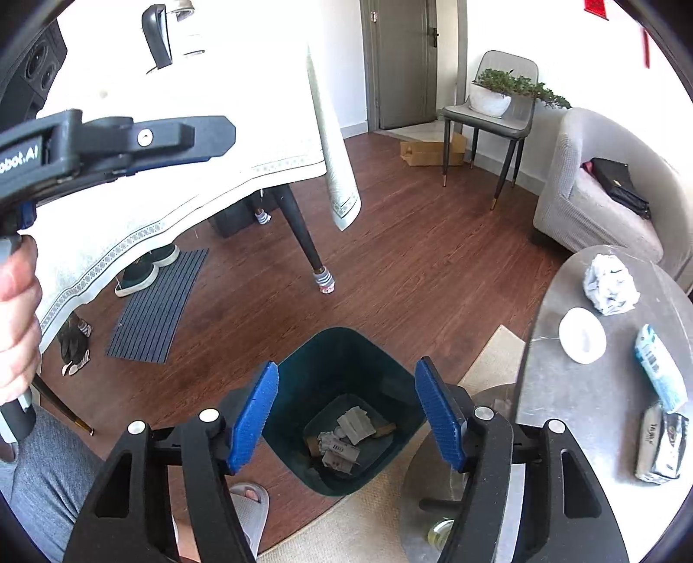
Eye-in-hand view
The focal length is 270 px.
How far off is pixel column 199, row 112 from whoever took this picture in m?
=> 0.291
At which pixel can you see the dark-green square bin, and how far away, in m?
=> column 342, row 381, 0.591 m
